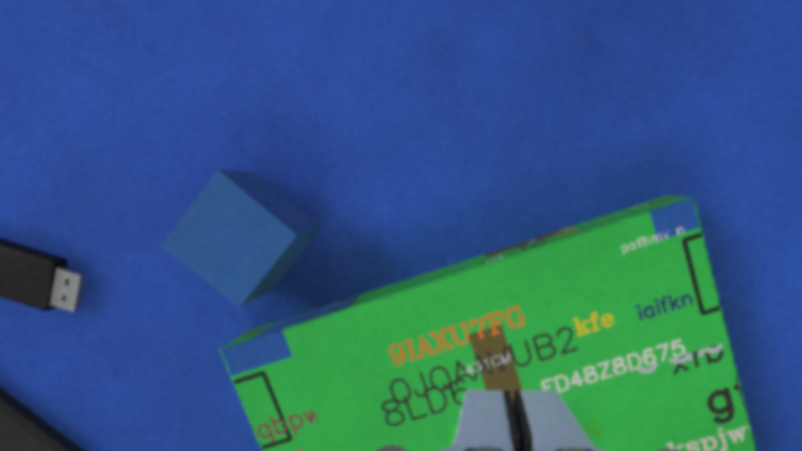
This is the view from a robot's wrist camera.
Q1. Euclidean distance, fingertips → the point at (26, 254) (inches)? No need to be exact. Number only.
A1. 7

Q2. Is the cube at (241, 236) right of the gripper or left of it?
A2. left

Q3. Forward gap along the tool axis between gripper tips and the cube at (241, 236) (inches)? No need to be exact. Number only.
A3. 2

